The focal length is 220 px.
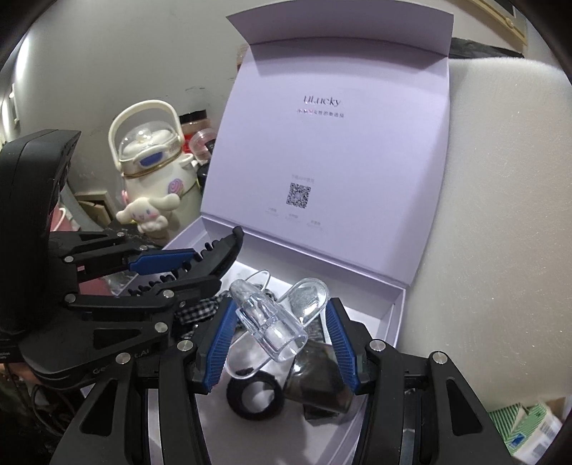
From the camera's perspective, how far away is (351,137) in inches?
6.18

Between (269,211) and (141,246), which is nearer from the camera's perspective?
(141,246)

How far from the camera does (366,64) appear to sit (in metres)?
0.14

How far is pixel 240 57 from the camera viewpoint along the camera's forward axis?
0.695ft

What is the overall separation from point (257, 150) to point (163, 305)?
0.516 ft

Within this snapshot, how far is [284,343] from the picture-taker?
0.10 metres

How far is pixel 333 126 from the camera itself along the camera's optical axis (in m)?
0.16

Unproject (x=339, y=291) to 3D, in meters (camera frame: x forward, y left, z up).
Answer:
(0.197, -0.054, -0.044)

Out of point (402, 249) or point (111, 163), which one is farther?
point (111, 163)

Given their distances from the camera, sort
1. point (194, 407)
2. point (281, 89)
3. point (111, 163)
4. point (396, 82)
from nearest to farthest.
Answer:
1. point (194, 407)
2. point (396, 82)
3. point (281, 89)
4. point (111, 163)

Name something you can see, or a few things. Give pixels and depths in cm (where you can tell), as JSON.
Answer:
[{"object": "open lavender box", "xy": [397, 315], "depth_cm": 14.5}, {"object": "black ring-shaped band", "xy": [255, 399]}, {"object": "green-striped carton", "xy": [526, 429]}, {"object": "white foam board", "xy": [501, 179]}, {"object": "dark packet", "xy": [318, 386], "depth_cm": 11.2}, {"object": "cream cartoon-dog bottle", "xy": [154, 168], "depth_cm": 20.2}]

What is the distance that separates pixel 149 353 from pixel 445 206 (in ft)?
0.67

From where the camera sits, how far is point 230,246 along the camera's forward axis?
0.17 m

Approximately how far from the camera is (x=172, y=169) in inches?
8.58

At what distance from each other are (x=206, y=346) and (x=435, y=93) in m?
0.23

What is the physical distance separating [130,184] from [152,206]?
0.05 meters

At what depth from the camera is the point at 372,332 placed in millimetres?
184

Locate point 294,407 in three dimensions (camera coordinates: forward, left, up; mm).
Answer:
(142, -10, -132)
